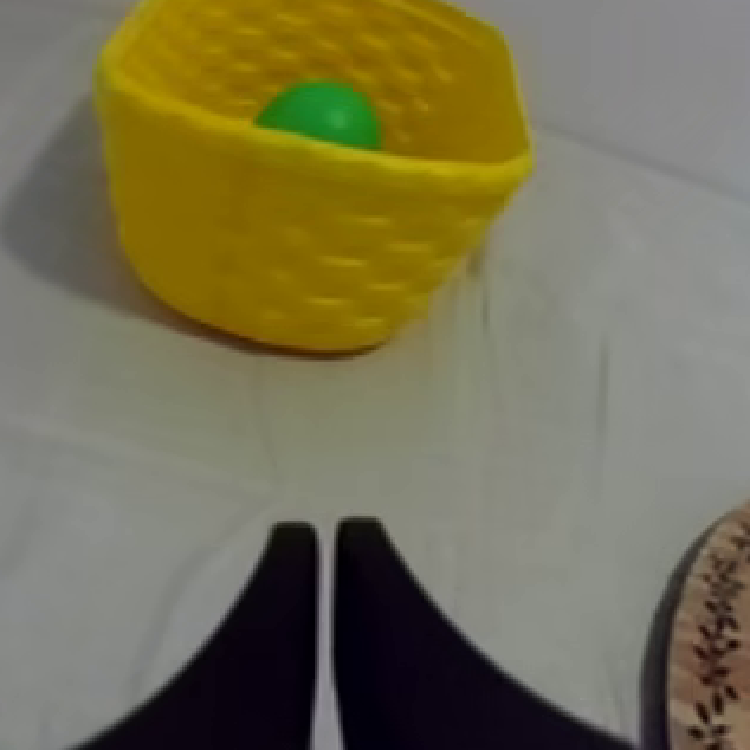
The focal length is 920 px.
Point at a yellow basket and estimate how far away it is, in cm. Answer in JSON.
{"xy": [294, 235], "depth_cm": 37.0}
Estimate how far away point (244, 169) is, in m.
0.348
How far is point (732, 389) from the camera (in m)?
0.484
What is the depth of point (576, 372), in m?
0.469
